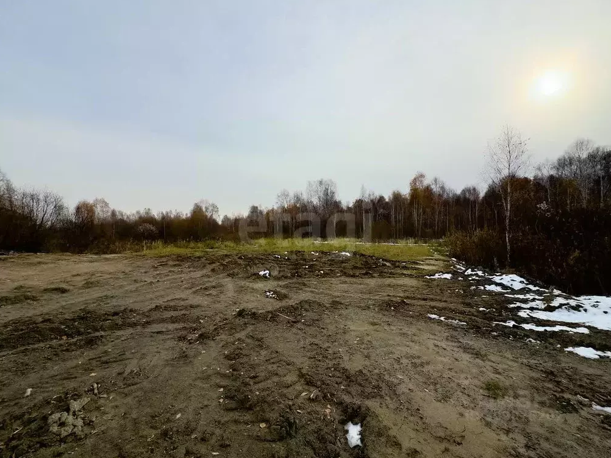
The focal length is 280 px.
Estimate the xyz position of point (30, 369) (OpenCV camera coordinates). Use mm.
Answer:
(-3611, 1856, 3710)

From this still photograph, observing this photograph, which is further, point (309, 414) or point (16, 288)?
point (16, 288)

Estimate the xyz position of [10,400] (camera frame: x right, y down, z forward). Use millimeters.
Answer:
(-3196, 1861, 3059)

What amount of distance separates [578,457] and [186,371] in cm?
416

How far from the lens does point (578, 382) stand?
361 centimetres

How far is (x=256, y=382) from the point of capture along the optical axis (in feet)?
11.4

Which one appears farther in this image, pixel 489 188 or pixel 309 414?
pixel 489 188

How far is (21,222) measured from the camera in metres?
21.2

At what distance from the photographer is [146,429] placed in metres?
2.63

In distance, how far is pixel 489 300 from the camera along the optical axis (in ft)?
24.7

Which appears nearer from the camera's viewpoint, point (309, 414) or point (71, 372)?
point (309, 414)

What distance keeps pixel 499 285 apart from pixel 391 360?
7025 mm

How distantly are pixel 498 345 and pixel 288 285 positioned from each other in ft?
19.7

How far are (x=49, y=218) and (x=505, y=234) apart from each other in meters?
34.3

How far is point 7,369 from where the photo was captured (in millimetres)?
3711

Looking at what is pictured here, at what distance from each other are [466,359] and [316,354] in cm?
224

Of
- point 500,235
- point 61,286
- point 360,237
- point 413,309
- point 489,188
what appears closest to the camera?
point 413,309

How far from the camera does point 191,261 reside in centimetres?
1341

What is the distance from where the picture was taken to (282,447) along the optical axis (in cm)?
246

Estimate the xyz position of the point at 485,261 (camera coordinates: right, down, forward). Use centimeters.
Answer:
(805, 148, 1256)

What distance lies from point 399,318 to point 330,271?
592 cm

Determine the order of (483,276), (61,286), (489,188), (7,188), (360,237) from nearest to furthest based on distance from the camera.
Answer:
(61,286) < (483,276) < (489,188) < (7,188) < (360,237)

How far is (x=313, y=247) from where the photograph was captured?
70.5 feet
